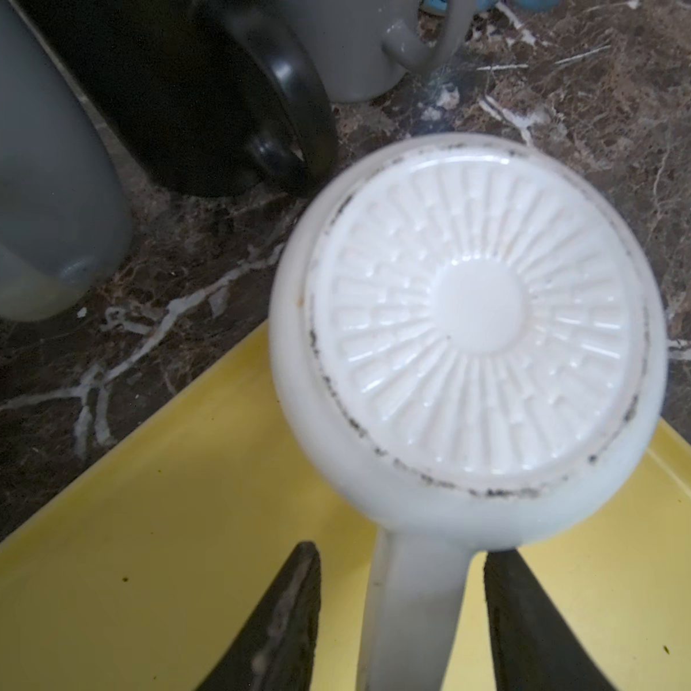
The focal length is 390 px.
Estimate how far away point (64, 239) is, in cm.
12.9
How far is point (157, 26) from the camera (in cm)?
11.2
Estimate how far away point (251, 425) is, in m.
0.155
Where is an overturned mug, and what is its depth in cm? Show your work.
Position in the image: (472, 311)
Endpoints: (302, 448), (666, 347)
Span in the image = sqrt((666 - 302)^2 + (448 - 347)^2) = 378 px
Real span ≈ 8.0 cm
Distance from the camera = focal length * real span / span in the image = 390 * 8.0 / 378 = 8.3 cm
